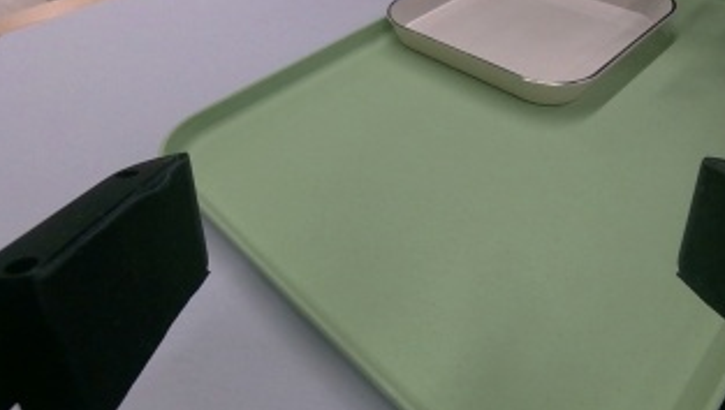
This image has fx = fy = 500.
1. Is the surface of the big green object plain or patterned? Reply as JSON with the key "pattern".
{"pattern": "plain"}
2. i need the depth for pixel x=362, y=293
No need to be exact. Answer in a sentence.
It's 8 in away.
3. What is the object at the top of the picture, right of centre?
It is a shallow, off-white dish with a dark rim.
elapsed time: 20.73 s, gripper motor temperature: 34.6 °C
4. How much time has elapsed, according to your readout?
The elapsed time is 20.73 s.
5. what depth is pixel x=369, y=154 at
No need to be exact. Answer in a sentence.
It's 10 in away.
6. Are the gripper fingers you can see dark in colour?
Yes, they are.
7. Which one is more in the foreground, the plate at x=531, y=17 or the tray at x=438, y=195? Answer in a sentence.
That would be the tray.
